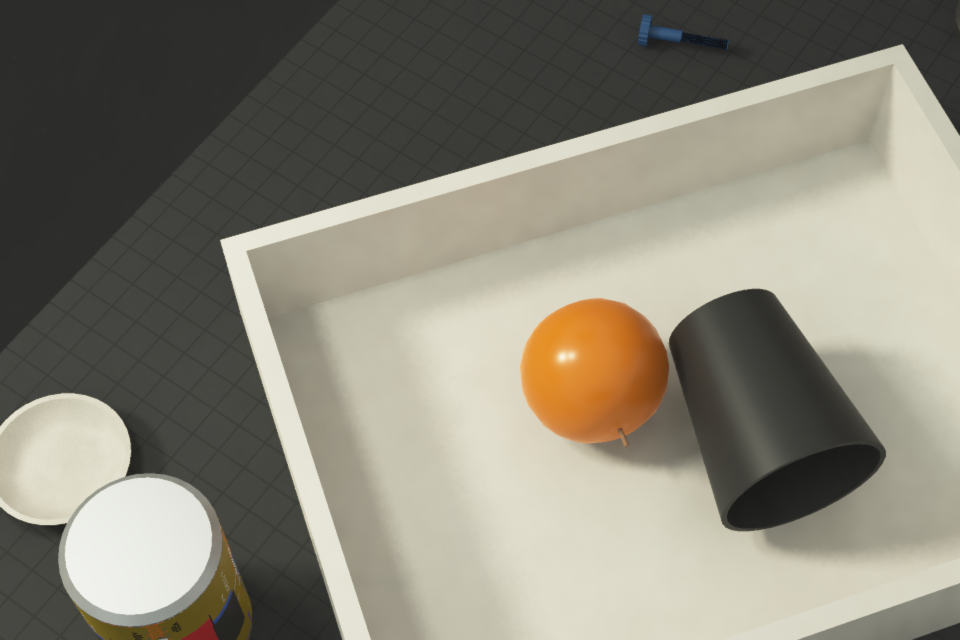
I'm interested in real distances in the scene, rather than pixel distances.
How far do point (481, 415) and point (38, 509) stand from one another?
24.1 centimetres

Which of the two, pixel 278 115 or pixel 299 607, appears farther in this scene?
pixel 278 115

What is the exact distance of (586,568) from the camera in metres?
0.81

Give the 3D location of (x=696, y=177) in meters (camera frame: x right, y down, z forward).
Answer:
(0.127, -0.083, 0.921)

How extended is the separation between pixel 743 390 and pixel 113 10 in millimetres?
717

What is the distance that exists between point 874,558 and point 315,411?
307 millimetres

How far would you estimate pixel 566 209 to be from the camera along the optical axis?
35.52 inches

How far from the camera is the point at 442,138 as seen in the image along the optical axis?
95.9 centimetres

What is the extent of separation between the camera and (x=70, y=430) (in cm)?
85.7

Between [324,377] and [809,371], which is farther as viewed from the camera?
[324,377]

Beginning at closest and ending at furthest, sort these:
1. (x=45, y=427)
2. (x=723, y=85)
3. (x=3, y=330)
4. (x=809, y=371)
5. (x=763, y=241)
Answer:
(x=809, y=371), (x=45, y=427), (x=763, y=241), (x=723, y=85), (x=3, y=330)

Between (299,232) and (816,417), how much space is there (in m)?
0.28

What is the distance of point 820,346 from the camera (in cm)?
88.0

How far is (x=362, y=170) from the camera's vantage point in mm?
947

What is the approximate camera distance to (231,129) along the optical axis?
0.96m

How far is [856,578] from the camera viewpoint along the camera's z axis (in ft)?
2.66

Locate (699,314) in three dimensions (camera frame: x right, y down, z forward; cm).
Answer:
(11.3, -0.3, 81.0)
